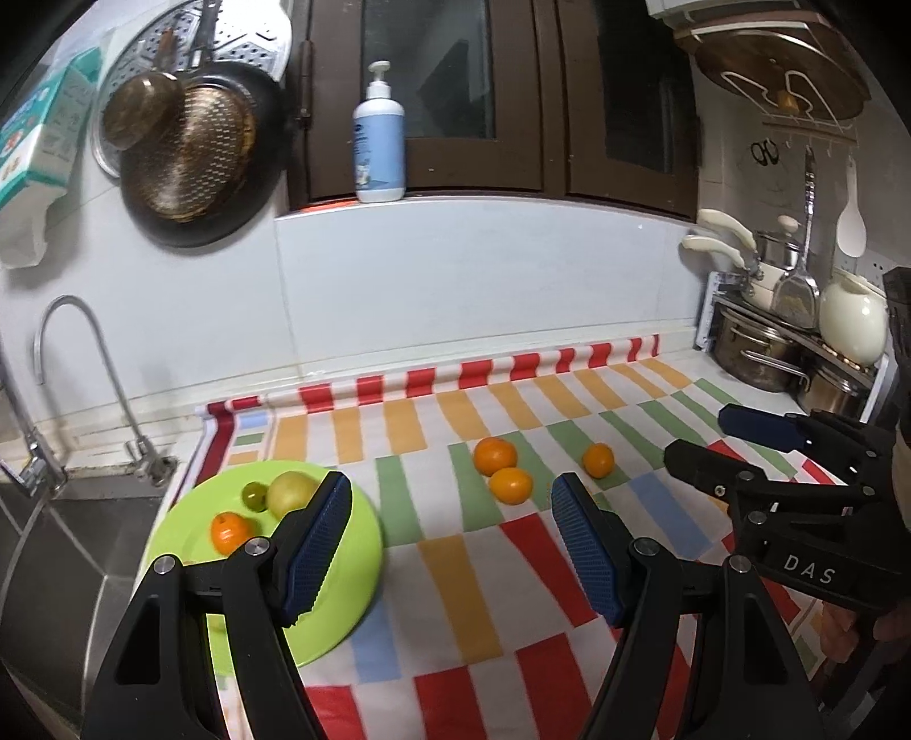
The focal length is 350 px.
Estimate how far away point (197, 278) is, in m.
0.325
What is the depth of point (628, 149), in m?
0.449
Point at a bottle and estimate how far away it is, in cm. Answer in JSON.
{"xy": [377, 116], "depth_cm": 30.3}
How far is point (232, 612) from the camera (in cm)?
5.0
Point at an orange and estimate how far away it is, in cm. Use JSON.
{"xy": [495, 453], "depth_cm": 31.4}
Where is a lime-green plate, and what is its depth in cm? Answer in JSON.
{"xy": [352, 576], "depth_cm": 21.7}
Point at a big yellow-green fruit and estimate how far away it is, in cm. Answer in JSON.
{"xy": [292, 489], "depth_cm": 25.0}
